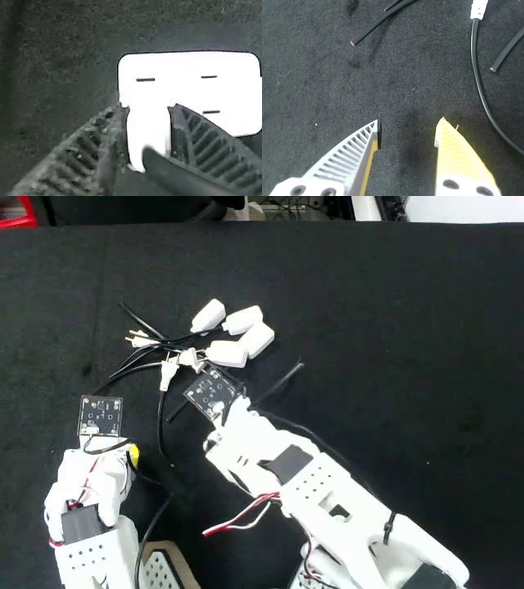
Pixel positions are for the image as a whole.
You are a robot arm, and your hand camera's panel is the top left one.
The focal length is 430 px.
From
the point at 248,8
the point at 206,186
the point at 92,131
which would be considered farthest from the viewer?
the point at 248,8

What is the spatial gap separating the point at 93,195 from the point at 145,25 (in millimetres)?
84

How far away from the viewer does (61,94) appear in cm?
16.6

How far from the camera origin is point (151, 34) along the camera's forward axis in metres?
0.163

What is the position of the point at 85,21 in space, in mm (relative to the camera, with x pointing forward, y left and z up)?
(165, 18, 29)

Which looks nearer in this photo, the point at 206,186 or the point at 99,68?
the point at 206,186

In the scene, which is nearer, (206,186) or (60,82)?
(206,186)

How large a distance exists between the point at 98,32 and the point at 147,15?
20 millimetres

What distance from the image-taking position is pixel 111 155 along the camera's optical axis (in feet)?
0.360

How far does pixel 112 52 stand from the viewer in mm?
164

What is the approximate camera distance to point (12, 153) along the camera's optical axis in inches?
6.58

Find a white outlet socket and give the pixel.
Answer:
(190, 90)

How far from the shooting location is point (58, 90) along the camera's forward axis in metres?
0.166

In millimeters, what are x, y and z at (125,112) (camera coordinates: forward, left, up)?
(126, 2, -4)

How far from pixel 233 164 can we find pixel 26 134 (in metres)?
0.090

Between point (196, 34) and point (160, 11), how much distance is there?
1.6 cm

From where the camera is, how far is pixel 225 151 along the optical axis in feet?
0.348

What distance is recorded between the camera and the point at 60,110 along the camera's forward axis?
166 mm
